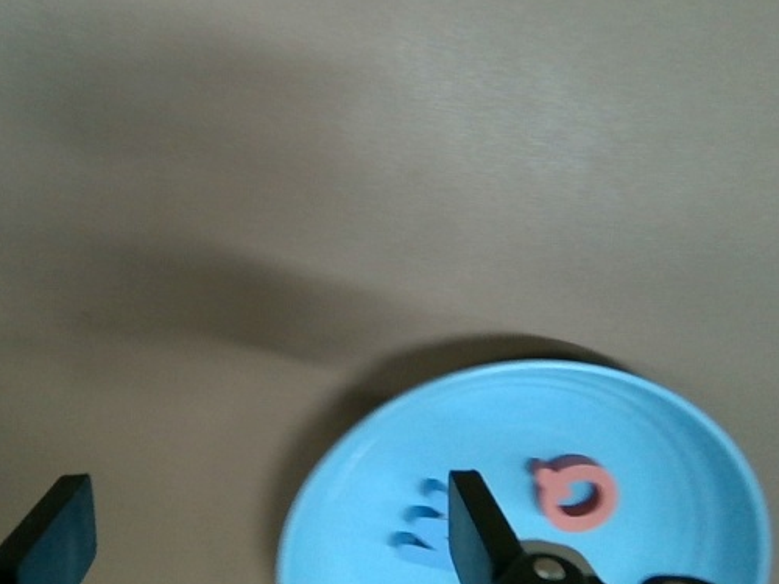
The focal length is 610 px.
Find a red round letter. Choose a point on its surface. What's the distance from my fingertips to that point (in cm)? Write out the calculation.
Where the fingertips would meet: pixel (272, 480), depth ≈ 16.4 cm
Red round letter: pixel (574, 491), depth ≈ 25.6 cm
Forward = object depth - fingertip depth = 25.6 - 16.4 = 9.2 cm
Right of the fingertips ≈ 12.3 cm
Down from the fingertips ≈ 3.9 cm
Total distance = √(forward² + right² + down²) = √(9.2² + 12.3² + 3.9²) = 15.8 cm
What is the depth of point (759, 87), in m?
0.22
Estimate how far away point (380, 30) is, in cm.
21.4
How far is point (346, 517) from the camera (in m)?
0.26
